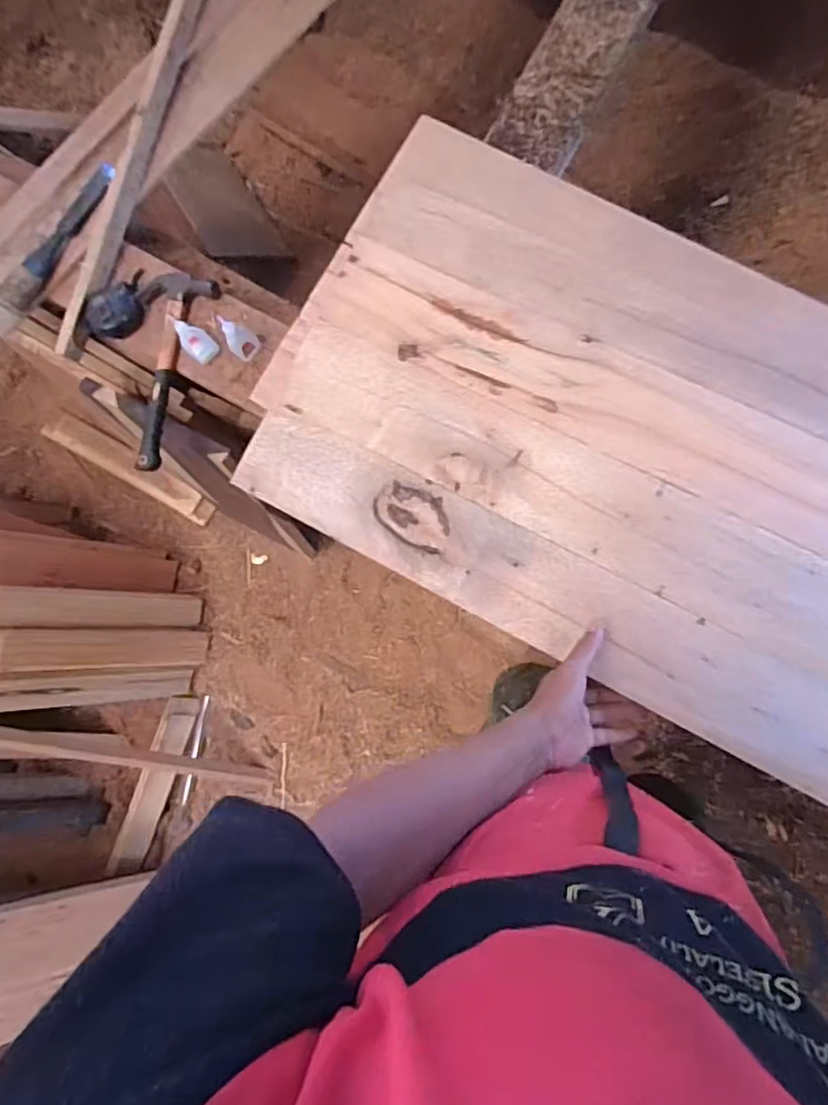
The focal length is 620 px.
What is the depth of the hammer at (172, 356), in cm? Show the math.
Edge pixels: (206, 281), (138, 470)
Physical size across the line of sight ~ 27.2 cm
Apparent size = sqrt((206 - 138)**2 + (470 - 281)**2) = 201 px
Depth = focal length * physical size / apparent size = 620 * 27.2 / 201 = 83.9 cm
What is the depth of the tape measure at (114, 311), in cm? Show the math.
Edge pixels: (83, 313), (146, 313)
Physical size across the line of sight ~ 8.7 cm
Apparent size = 146 - 83 = 63 px
Depth = focal length * physical size / apparent size = 620 * 8.7 / 63 = 85.6 cm
